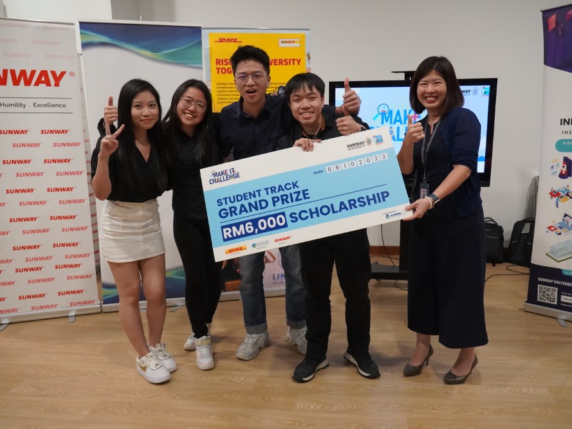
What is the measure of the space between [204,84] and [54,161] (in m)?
1.56

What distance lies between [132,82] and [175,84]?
117cm

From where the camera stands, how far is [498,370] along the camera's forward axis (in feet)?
7.99

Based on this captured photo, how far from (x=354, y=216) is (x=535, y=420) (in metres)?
1.21

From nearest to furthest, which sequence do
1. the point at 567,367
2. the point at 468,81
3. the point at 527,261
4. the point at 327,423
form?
1. the point at 327,423
2. the point at 567,367
3. the point at 468,81
4. the point at 527,261

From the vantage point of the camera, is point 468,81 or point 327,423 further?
point 468,81

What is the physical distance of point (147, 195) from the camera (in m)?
2.28

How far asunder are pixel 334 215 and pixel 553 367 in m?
1.54

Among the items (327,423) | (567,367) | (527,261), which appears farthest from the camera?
(527,261)

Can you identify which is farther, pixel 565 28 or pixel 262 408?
pixel 565 28

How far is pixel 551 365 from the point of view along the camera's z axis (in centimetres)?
247

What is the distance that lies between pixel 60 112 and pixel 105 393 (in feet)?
6.31

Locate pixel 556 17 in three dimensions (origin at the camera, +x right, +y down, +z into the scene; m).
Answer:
(1.78, -1.30, 2.94)

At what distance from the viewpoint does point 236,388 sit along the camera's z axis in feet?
7.67

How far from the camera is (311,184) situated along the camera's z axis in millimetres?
2091

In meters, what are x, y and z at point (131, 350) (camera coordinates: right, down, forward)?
(-0.95, 0.83, 2.81)

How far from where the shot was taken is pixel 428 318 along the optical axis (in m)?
2.31

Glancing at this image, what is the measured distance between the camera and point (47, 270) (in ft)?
10.9

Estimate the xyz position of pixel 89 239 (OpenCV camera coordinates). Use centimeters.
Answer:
(-145, 18, 338)

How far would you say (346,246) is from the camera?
217 centimetres

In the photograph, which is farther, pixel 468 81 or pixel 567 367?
pixel 468 81

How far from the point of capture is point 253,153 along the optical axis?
232 cm

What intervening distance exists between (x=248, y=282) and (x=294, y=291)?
0.27 meters
